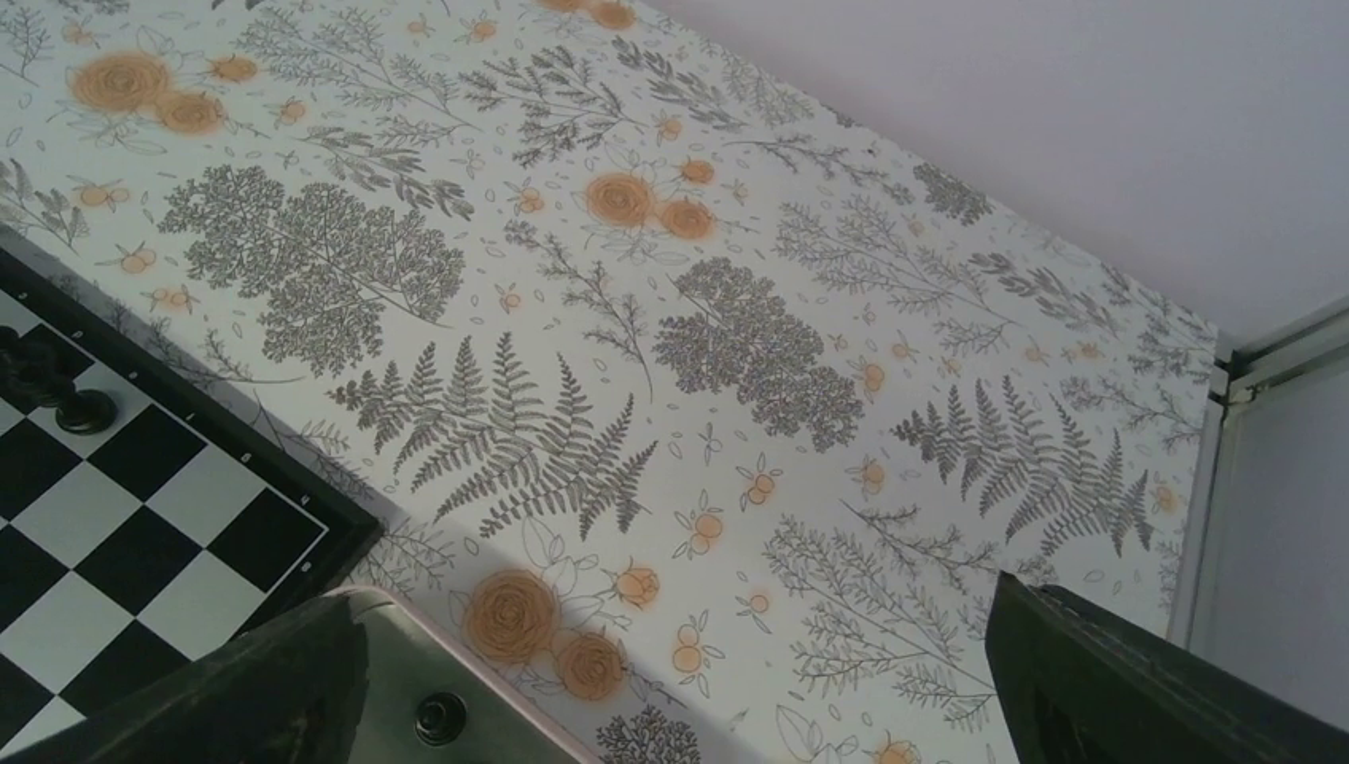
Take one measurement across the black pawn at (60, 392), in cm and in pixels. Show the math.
Actual span ≈ 4.6 cm
Edge pixels: (19, 359), (104, 428)
Span in the image = √((104 - 19)² + (428 - 359)²) = 109 px
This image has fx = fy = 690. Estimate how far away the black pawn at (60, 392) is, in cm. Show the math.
Distance from the camera = focal length × actual span / span in the image = 690 × 4.6 / 109 = 29.1 cm
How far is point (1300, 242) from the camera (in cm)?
39.0
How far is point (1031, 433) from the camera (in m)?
0.387
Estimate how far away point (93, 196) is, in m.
0.340
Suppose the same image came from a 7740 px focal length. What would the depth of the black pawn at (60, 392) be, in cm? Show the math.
Distance from the camera = focal length × actual span / span in the image = 7740 × 4.6 / 109 = 326.6 cm
